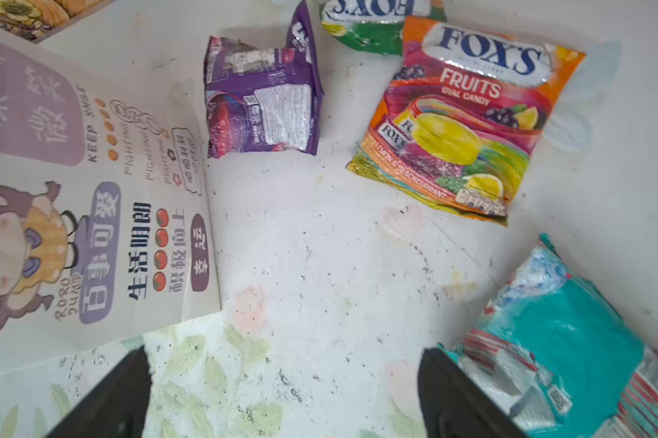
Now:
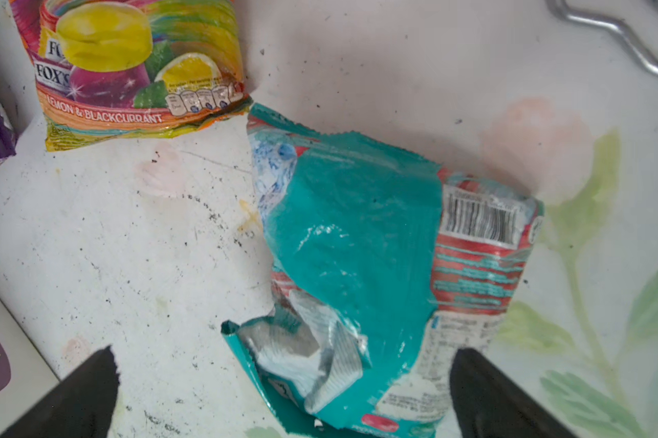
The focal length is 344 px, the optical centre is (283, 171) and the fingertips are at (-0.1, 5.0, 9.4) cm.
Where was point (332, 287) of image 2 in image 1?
[562, 361]
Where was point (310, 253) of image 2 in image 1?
[552, 335]
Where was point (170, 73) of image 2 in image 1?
[475, 179]
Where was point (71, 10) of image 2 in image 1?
[433, 114]
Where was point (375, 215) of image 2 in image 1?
[604, 337]
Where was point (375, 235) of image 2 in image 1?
[600, 348]
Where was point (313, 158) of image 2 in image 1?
[575, 284]
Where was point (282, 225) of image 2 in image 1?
[533, 308]
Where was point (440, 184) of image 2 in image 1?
[643, 343]
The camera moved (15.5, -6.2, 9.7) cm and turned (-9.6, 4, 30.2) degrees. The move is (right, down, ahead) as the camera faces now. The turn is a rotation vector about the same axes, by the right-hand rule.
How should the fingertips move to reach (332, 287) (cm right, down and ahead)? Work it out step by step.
In image 1: (562, 361)
Lens distortion: small
Without the rotation = (562, 361) rotated by (9.6, -4, -30.2) degrees = (553, 146)
Parallax in x = 553 - 332 = 221 px
Pixels from centre = 553 - 283 = 270 px
Depth = (focal length × move right - pixels from centre × move ahead) / parallax = (344 × 15.5 - 270 × 9.7) / 221 = (5332 - 2619) / 221 = 2713 / 221 = 12.3 cm
Right of the camera ≈ 1.8 cm
Down from the camera ≈ 3.8 cm
From the fingertips = (right, down, depth) - fingertips = (1.8, 3.8, 12.3) - (-0.1, 5.0, 9.4) = (1.9, -1.2, 2.9) cm
Is that point where the fingertips would close? no
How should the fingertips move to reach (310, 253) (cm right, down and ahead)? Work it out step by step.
In image 1: (552, 335)
Lens distortion: small
Without the rotation = (552, 335) rotated by (9.6, -4, -30.2) degrees = (537, 130)
Parallax in x = 537 - 310 = 227 px
Pixels from centre = 537 - 283 = 254 px
Depth = (focal length × move right - pixels from centre × move ahead) / parallax = (344 × 15.5 - 254 × 9.7) / 227 = (5332 - 2463.8) / 227 = 2868.2 / 227 = 12.6 cm
Right of the camera ≈ 1.0 cm
Down from the camera ≈ 2.8 cm
From the fingertips = (right, down, depth) - fingertips = (1.0, 2.8, 12.6) - (-0.1, 5.0, 9.4) = (1.1, -2.2, 3.2) cm
Is that point where the fingertips would close? no
